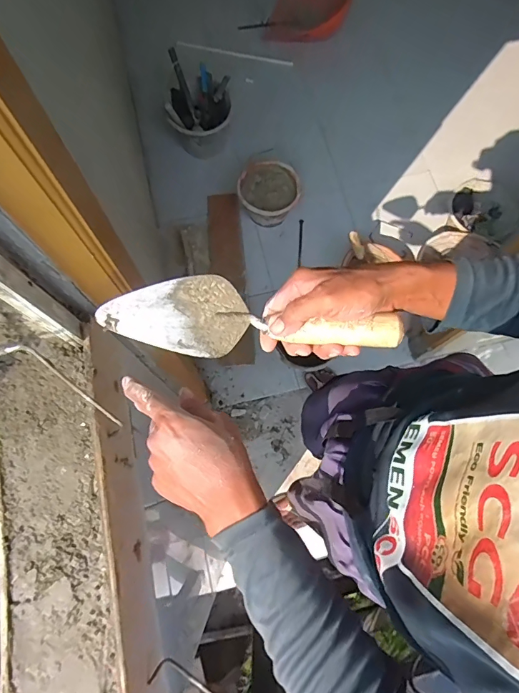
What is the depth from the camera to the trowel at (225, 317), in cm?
44.1
